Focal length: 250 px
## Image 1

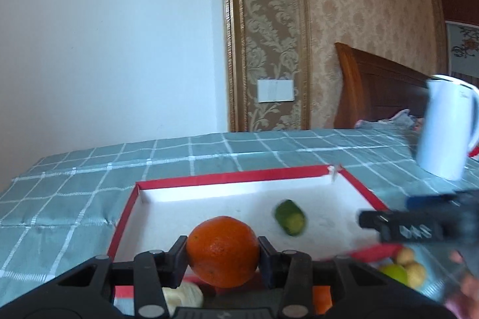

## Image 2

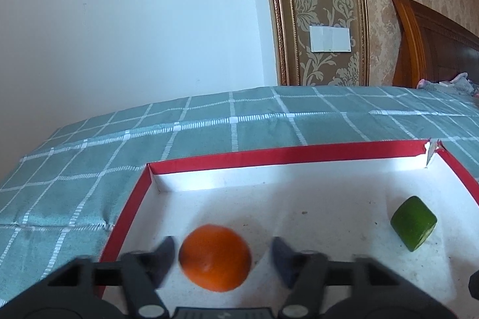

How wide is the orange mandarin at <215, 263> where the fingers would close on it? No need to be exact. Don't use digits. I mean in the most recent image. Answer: Four centimetres.
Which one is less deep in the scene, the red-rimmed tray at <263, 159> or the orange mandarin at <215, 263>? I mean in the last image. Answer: The orange mandarin.
